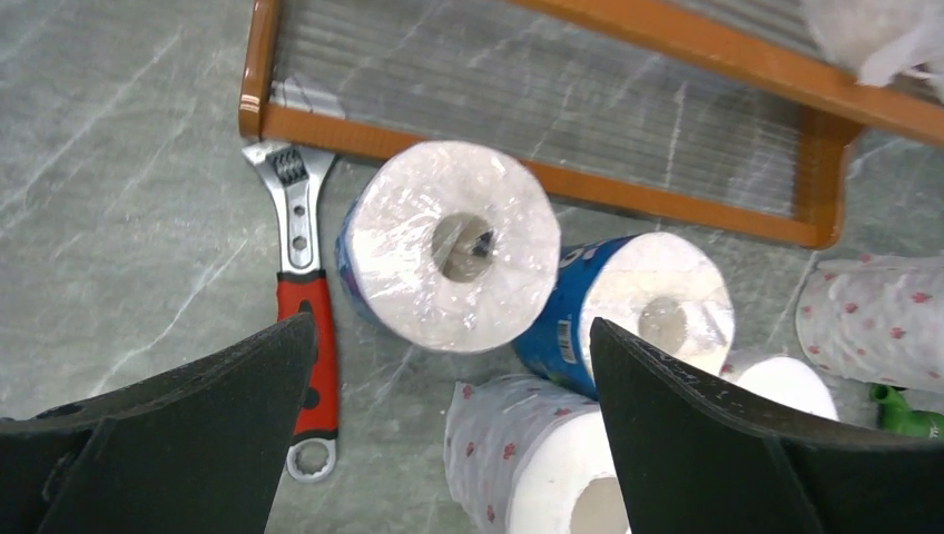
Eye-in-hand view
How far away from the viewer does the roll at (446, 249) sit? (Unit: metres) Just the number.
0.237
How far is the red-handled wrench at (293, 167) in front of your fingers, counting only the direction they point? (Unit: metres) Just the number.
0.158
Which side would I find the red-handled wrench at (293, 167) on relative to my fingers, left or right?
left
